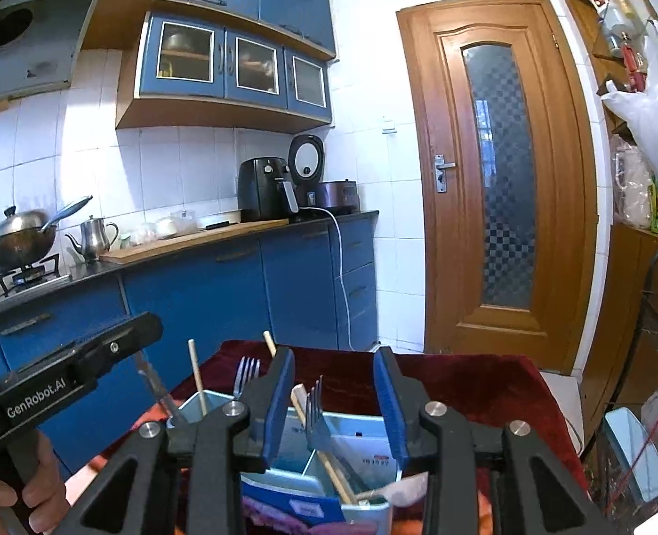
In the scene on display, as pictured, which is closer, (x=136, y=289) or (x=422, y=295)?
(x=136, y=289)

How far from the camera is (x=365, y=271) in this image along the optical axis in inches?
58.78

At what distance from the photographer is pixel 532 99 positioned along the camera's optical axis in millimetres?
880

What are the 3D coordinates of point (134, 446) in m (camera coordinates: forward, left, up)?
(0.055, 0.055, -0.049)

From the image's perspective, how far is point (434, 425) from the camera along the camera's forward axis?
0.226ft

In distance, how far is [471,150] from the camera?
1.123m

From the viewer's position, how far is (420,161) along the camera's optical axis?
1.288 m

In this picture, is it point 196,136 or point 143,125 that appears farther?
point 196,136

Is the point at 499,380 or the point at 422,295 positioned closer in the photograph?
the point at 499,380

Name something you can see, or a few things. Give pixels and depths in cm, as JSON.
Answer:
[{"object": "blue utensil caddy", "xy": [355, 515], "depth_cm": 14.3}]

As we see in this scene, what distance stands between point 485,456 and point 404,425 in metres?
0.027

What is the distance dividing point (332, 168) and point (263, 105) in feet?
1.980

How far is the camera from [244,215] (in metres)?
1.213

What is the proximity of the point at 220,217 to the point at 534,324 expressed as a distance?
1.480 m

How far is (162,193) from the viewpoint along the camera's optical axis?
108.3cm

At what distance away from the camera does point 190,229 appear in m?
1.016

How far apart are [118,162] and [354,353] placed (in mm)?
1155

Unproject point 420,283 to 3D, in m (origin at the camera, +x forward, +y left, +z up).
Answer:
(1.464, -0.477, -0.083)
